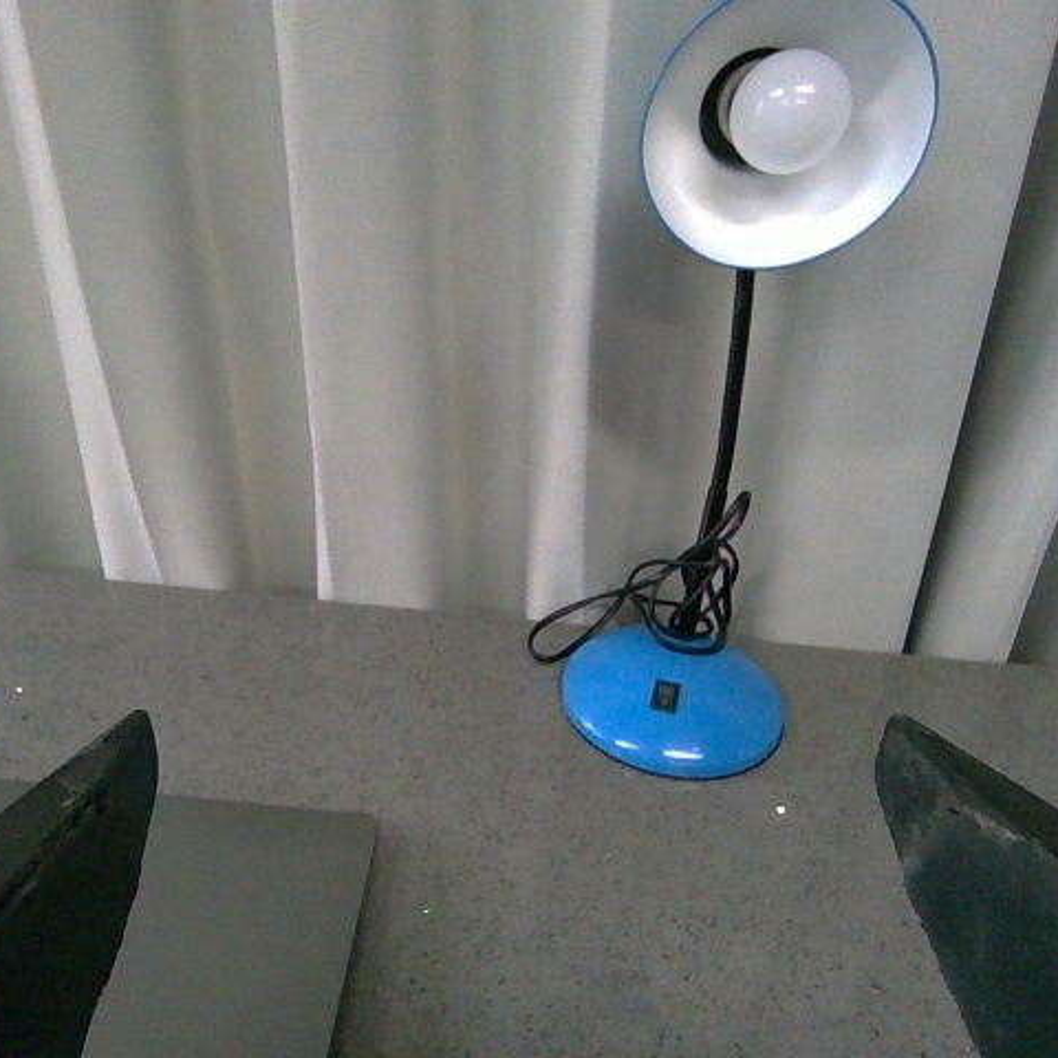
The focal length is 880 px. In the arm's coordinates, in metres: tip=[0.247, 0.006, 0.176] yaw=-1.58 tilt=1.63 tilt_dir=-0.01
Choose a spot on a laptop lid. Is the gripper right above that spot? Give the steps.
Laptop lid: at (241, 929)
Going straight down, the gripper lands: below the image
Error right in the image ~ -0.104 m
Error up in the image ~ 0.209 m
Image right, in the arm's axes = (cos(yaw), sin(yaw)) = (cos(-1.58), sin(-1.58)) = (-0.009, -1.000)
Image up, in the arm's axes = (-sin(yaw), cos(yaw)) = (1.000, -0.009)
Move = error right * image right + error up * image up = -0.104 * (-0.009, -1.000) + 0.209 * (1.000, -0.009) = (0.210, 0.102) m
Goal = tip + move = (0.247, 0.006) + (0.210, 0.102) = (0.457, 0.108) m
Distance to move = sqrt(0.210**2 + 0.102**2) = 0.233 m
Lined up (within 0.02 m)? 0.233 >= 0.02, so no
